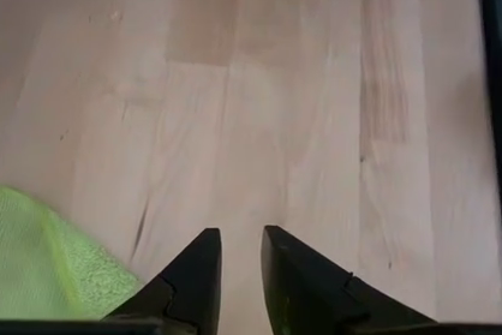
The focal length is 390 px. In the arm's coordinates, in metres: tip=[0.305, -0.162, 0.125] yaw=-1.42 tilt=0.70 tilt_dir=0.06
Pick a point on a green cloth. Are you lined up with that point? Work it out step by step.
Green cloth: pixel (39, 274)
Spot straight below the gripper: (200, 288)
Gap right in the picture ~ -0.095 m
Gap up in the picture ~ 0.007 m
Picture right, in the arm's axes = (cos(yaw), sin(yaw)) = (cos(-1.42), sin(-1.42)) = (0.150, -0.989)
Picture up, in the arm's axes = (-sin(yaw), cos(yaw)) = (0.989, 0.150)
Move = gap right * picture right + gap up * picture up = -0.095 * (0.150, -0.989) + 0.007 * (0.989, 0.150) = (-0.007, 0.095) m
Target = tip + move = (0.305, -0.162) + (-0.007, 0.095) = (0.298, -0.067) m
Distance to move = sqrt((-0.007)**2 + 0.095**2) = 0.095 m
Lined up (within 0.02 m)? 0.095 >= 0.02, so no
